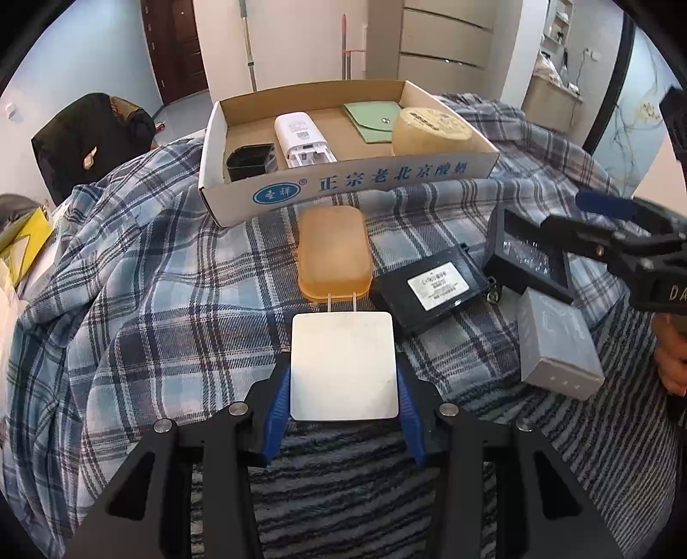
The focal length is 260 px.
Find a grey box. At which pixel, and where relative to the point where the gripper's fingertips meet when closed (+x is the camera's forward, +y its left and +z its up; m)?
[558,348], offset (-0.038, -0.103, 0.007)

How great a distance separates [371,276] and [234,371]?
89mm

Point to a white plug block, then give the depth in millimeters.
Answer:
[344, 366], 106 millimeters

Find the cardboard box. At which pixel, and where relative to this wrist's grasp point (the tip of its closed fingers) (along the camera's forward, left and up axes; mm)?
[344,181], offset (36, -1, 108)

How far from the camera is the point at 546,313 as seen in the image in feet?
0.372

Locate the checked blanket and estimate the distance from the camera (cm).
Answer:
(172, 301), 12.7 cm

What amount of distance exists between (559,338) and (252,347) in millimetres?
158

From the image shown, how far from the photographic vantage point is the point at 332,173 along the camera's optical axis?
158 mm

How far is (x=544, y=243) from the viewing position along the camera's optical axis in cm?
16.5

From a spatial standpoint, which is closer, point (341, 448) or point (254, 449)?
point (254, 449)

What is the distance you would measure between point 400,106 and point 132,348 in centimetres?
37.8

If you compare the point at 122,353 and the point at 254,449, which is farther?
the point at 122,353

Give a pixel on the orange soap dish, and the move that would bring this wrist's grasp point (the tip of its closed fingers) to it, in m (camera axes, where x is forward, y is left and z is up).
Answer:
(335, 254), offset (0.009, 0.004, 0.054)

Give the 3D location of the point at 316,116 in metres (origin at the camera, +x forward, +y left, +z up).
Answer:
(0.257, 0.031, 0.201)

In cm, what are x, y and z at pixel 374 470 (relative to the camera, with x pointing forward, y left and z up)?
(8.5, -1.2, -7.0)

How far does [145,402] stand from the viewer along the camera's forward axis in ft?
0.348

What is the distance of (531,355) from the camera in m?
0.101

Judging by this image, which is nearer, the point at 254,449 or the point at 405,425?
the point at 254,449

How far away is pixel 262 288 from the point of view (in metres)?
0.150

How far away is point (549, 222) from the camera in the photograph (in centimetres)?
10.5

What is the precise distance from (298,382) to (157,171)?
240 millimetres

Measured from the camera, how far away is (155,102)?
7.400 feet

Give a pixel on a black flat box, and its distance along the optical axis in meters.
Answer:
(434, 284), 0.133 meters
